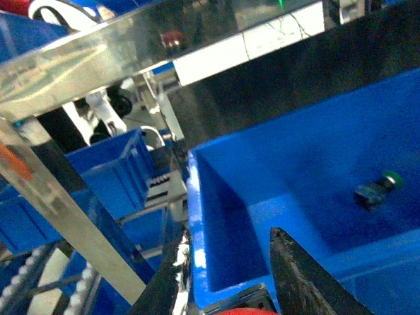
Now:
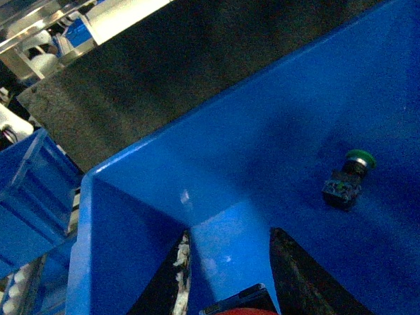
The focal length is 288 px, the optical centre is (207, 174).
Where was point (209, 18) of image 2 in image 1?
[289, 65]
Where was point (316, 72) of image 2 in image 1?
[355, 109]
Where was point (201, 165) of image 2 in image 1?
[265, 160]
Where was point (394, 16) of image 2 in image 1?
[417, 81]
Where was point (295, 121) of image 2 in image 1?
[336, 141]
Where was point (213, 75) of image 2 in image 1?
[285, 101]
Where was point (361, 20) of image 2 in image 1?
[392, 80]
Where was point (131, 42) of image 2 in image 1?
[239, 73]
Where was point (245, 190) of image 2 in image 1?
[291, 187]
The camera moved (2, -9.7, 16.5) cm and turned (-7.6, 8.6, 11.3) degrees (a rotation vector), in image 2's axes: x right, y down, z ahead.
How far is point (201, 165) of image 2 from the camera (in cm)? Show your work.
In image 1: (265, 160)
Lens distortion: small
Corrected for the turn = (265, 160) rotated by (7.6, -8.6, -11.3) degrees = (214, 115)
Shift in y = 115 - 165 = -50 px
Pixels from centre = 115 - 174 = -59 px
Depth = (focal length * move down - pixels from centre * move ahead) / shift = (288 * (-9.7) - (-59) * 16.5) / (-50) = (-2793.6 - (-973.5)) / (-50) = -1820.1 / (-50) = 36.4 cm
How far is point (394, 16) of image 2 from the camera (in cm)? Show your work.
In image 1: (417, 81)
Lens distortion: small
Corrected for the turn = (417, 81) rotated by (7.6, -8.6, -11.3) degrees = (343, 12)
Shift in x = 343 - 394 = -51 px
Pixels from centre = 343 - 207 = 136 px
Depth = (focal length * move right - pixels from centre * move ahead) / shift = (288 * 2 - 136 * 16.5) / (-51) = (576 - 2244) / (-51) = -1668 / (-51) = 32.7 cm
